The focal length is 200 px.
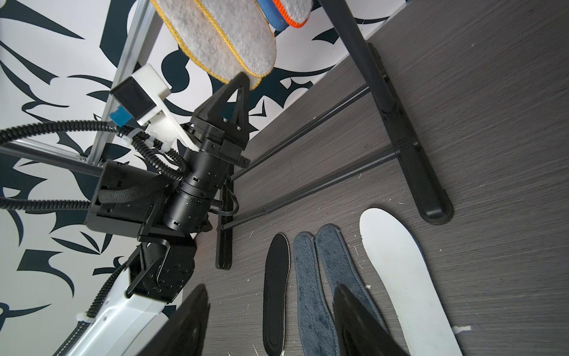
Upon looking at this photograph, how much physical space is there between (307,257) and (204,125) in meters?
0.332

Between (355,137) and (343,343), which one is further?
(355,137)

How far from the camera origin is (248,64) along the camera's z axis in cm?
24.6

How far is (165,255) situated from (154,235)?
0.027 m

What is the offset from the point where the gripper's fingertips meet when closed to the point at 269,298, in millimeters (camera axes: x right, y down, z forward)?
(-12, 214, 384)

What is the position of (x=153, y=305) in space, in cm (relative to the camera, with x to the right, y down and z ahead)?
(-15.8, 15.4, 26.1)

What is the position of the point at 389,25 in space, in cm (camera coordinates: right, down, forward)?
(26.0, -32.2, 44.7)

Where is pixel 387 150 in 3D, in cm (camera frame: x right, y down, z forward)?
(19.8, -4.7, 34.7)

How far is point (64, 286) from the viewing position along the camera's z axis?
0.622 metres

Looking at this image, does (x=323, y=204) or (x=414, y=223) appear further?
(x=323, y=204)

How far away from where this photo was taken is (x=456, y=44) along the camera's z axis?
13.43 inches

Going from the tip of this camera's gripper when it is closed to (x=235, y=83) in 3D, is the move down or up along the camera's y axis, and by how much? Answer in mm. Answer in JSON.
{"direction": "up", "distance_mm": 163}

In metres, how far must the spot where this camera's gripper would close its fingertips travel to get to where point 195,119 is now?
0.222

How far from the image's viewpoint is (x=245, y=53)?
239 mm

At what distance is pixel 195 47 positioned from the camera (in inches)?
8.56

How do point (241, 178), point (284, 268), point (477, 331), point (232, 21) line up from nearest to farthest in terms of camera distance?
1. point (232, 21)
2. point (477, 331)
3. point (284, 268)
4. point (241, 178)

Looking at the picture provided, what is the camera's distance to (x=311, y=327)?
1.280 feet

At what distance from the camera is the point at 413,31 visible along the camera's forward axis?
0.402m

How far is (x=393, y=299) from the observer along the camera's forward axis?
304mm

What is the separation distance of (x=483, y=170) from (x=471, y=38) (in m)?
0.214

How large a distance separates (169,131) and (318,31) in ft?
1.490

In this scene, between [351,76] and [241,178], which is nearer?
[351,76]

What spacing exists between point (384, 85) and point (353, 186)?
180 millimetres

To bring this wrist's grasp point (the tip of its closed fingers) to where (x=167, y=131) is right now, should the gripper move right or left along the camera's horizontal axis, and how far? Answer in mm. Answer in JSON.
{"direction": "left", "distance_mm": 124}

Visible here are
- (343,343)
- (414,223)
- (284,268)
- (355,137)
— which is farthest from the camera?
(284,268)

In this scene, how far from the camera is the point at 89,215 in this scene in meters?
0.205

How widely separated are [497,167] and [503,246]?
9.5 cm
